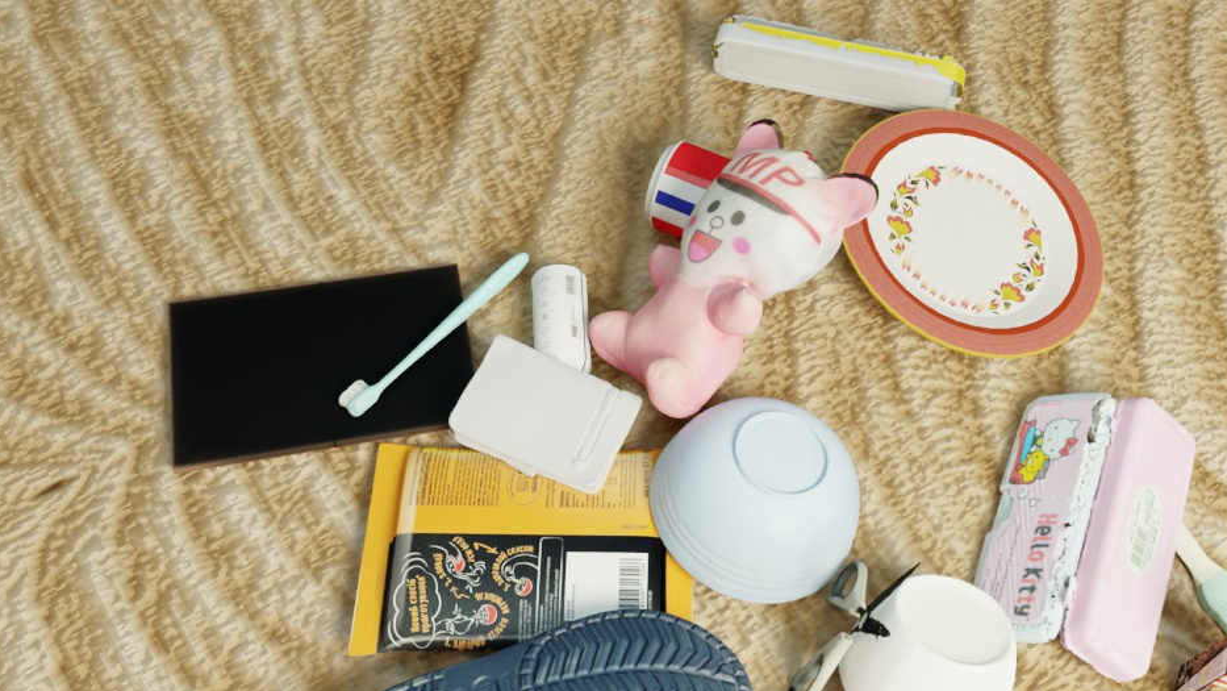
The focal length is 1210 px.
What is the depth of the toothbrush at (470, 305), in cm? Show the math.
Opposite edges: (346, 409), (528, 253)
Physical span across the view ≈ 17.5 cm
Span in the image = sqrt((528 - 346)^2 + (409 - 253)^2) = 240 px
Distance = focal length * physical span / span in the image = 1210 * 17.5 / 240 = 88.2 cm
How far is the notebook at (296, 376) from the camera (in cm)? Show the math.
Opposite edges: (170, 387), (470, 345)
Physical span across the view ≈ 22.0 cm
Span in the image = sqrt((470 - 170)^2 + (387 - 345)^2) = 303 px
Distance = focal length * physical span / span in the image = 1210 * 22.0 / 303 = 87.9 cm
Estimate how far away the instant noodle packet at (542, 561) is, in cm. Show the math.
Opposite edges: (357, 585), (692, 583)
Physical span across the view ≈ 22.9 cm
Span in the image = sqrt((692 - 357)^2 + (585 - 583)^2) = 335 px
Distance = focal length * physical span / span in the image = 1210 * 22.9 / 335 = 82.7 cm
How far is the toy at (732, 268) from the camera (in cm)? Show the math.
Opposite edges: (863, 176), (662, 414)
Physical span across the view ≈ 21.9 cm
Span in the image = sqrt((863 - 662)^2 + (414 - 176)^2) = 312 px
Distance = focal length * physical span / span in the image = 1210 * 21.9 / 312 = 84.9 cm
